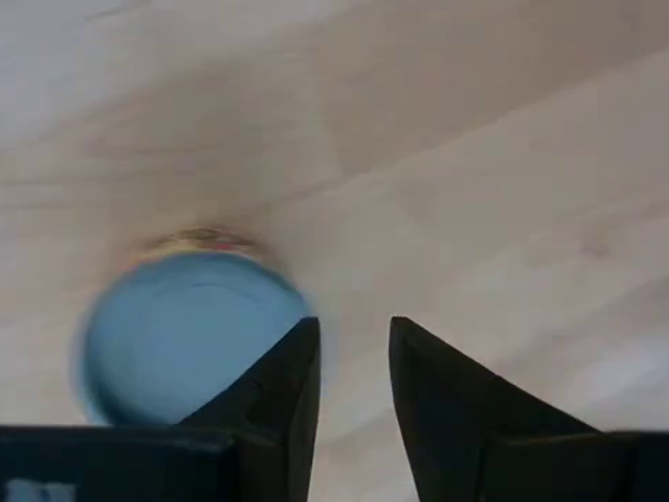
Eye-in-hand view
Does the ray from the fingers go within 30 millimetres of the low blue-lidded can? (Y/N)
N

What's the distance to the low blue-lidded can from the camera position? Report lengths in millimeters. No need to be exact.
about 134 millimetres

